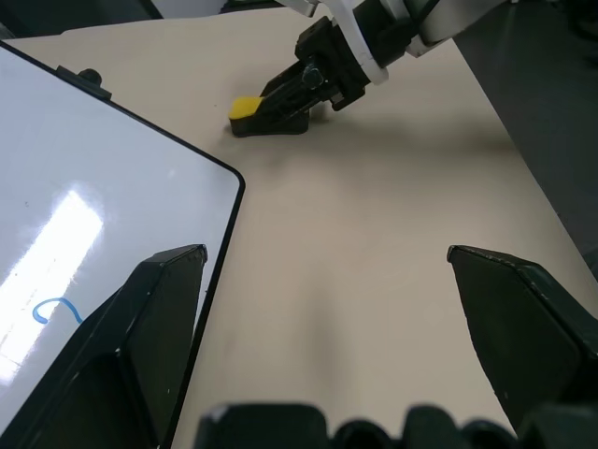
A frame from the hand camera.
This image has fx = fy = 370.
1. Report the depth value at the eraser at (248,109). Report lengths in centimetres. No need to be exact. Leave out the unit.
33
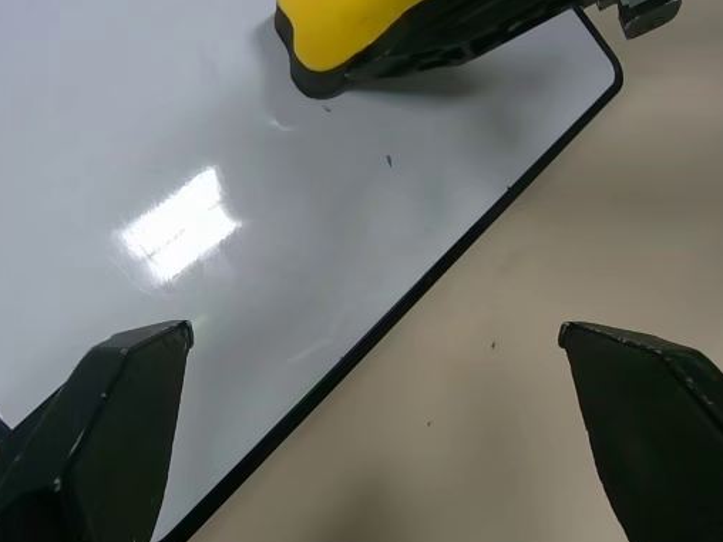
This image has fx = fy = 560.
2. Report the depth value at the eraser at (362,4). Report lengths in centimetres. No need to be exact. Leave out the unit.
17
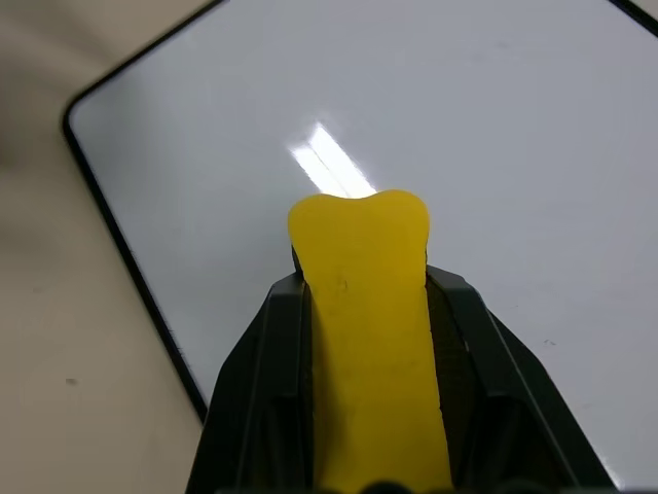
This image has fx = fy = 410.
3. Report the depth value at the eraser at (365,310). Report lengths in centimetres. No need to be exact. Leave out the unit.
9
